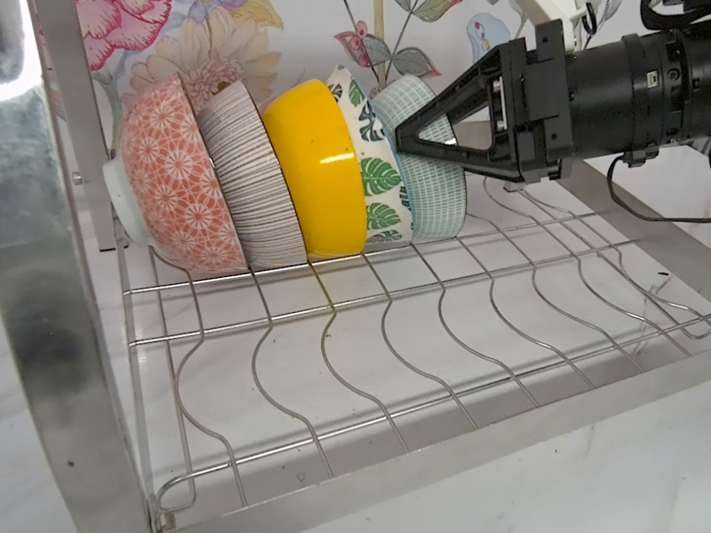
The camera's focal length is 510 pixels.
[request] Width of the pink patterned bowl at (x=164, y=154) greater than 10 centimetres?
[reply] No
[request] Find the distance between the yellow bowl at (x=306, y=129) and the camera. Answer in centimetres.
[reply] 29.2 centimetres
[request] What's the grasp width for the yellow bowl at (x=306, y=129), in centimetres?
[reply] 4.2 centimetres
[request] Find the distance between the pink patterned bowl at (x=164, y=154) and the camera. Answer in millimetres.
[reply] 260 millimetres
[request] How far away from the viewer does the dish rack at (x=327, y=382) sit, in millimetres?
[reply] 312 millimetres
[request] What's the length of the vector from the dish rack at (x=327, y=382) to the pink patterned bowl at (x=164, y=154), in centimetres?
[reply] 15.0 centimetres
